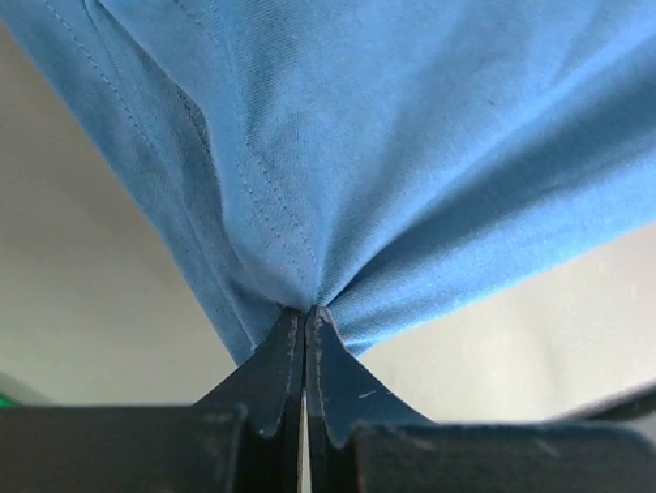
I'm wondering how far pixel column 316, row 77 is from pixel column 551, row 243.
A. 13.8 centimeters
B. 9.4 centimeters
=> B
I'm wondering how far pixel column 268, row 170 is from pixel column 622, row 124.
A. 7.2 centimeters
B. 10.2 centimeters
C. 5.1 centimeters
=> B
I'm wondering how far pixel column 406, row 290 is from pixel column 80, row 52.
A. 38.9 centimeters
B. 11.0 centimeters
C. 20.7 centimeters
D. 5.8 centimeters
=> B
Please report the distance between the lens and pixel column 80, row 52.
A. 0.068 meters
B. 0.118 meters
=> B
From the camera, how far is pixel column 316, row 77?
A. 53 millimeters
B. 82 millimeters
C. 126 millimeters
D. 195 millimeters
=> C
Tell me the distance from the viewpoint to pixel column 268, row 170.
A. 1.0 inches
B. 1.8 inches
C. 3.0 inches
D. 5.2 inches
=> D
